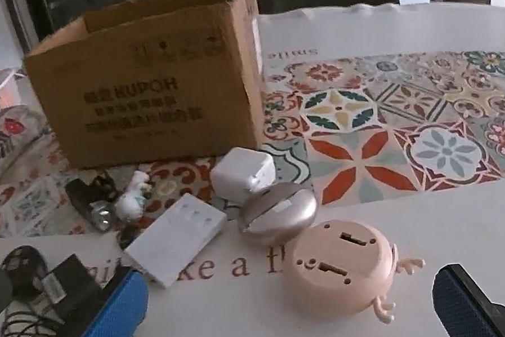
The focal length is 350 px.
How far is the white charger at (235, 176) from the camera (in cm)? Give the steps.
Physical size ≈ 5.6 cm
Endpoints: (214, 191), (269, 154)
Size in pixels = sqrt((269 - 214)^2 + (191 - 154)^2) = 66 px
Distance from the camera = focal length * physical size / size in pixels = 350 * 5.6 / 66 = 29.7 cm
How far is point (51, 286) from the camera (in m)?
0.203
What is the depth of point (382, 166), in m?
0.308
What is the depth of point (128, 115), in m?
0.303
